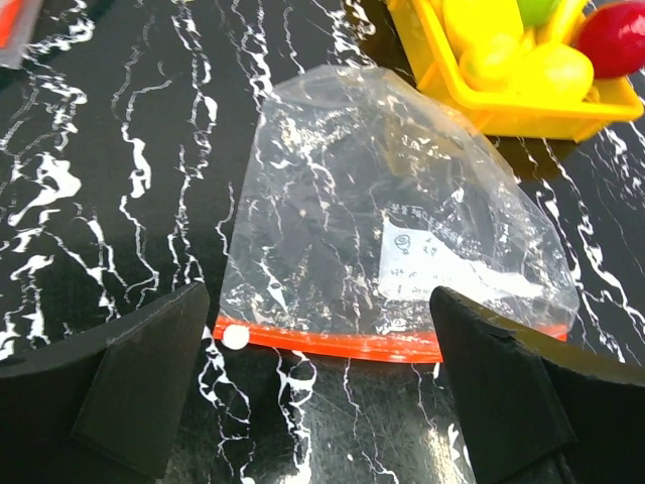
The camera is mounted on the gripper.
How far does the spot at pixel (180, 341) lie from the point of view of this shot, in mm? 124
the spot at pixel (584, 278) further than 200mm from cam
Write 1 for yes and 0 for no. 1
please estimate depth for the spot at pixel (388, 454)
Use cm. 25
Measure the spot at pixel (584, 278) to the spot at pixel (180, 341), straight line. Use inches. 15
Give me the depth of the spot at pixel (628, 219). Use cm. 43
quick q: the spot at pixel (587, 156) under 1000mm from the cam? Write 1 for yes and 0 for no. 1
